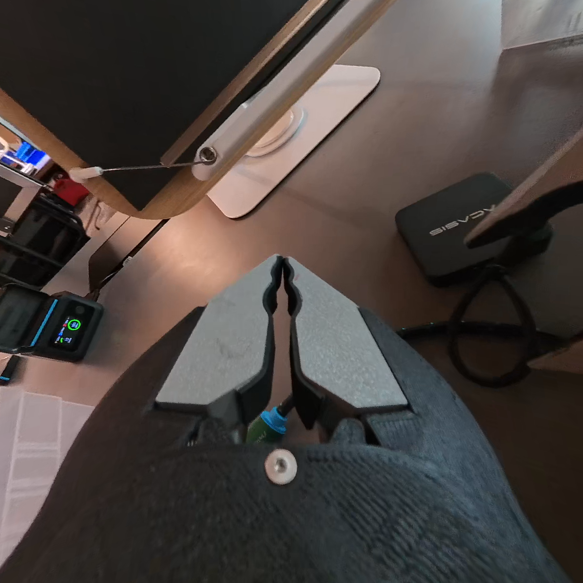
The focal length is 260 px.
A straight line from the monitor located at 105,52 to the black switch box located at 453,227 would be two hundred thirty-seven millimetres long.
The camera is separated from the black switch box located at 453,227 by one hundred fifty-eight millimetres.
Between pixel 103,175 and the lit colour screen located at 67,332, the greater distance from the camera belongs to the lit colour screen located at 67,332.
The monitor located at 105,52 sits one hundred fifty-five millimetres from the camera.
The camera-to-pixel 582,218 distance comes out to one hundred forty-three millimetres.
